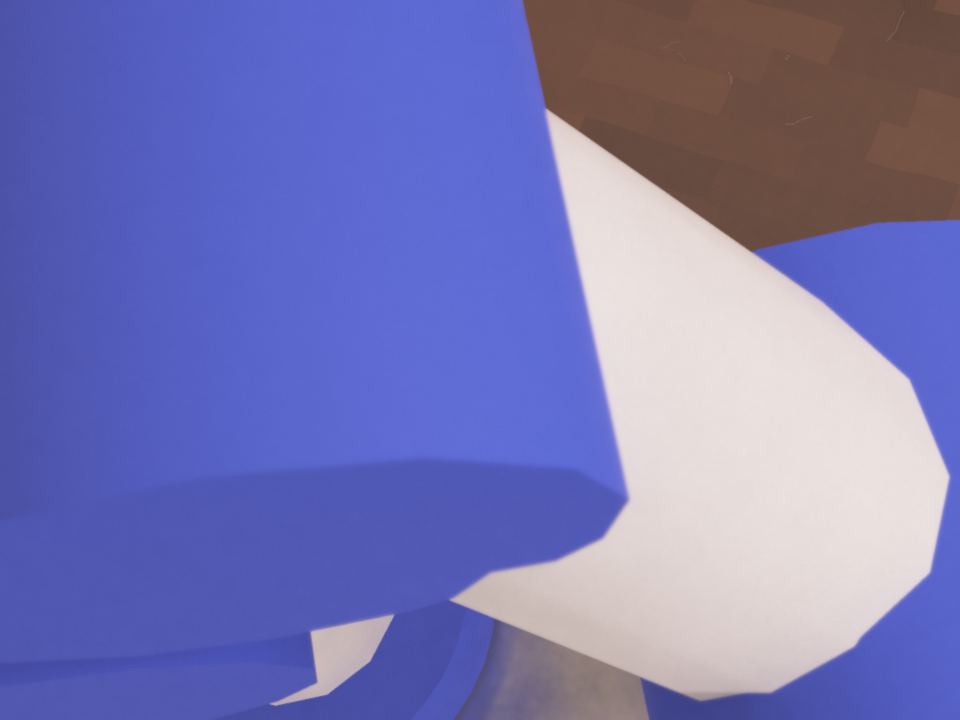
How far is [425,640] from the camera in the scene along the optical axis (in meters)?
0.39

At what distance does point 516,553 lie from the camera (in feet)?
0.56

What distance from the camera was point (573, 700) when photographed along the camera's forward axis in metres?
0.42

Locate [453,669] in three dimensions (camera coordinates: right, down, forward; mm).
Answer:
(-7, 87, 392)

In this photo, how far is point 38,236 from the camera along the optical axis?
126 millimetres

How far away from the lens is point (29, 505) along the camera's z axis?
0.389 feet

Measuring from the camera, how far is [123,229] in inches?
4.94

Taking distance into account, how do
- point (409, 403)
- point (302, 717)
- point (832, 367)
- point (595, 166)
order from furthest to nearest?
point (302, 717) > point (832, 367) > point (595, 166) > point (409, 403)

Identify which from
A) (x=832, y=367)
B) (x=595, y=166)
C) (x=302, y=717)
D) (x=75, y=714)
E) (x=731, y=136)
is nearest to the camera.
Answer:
(x=595, y=166)

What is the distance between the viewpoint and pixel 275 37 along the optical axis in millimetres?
135

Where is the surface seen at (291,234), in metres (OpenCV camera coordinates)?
(-0.017, -0.012, 0.128)

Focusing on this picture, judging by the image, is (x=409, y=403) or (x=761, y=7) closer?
(x=409, y=403)

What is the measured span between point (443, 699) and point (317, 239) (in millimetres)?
284

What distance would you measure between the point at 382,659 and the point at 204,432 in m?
0.29

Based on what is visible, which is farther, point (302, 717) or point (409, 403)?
point (302, 717)

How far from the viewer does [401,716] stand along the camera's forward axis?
15.29 inches

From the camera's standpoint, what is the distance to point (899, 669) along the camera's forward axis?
0.21 metres

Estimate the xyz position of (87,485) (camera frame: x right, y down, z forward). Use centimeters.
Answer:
(-3.3, 1.1, 11.8)

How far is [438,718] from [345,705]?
2.7 cm

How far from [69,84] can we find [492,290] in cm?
4.5

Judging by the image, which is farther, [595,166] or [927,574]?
[927,574]

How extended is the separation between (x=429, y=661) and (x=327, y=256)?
0.28 metres

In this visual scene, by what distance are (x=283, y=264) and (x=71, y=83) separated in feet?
0.09
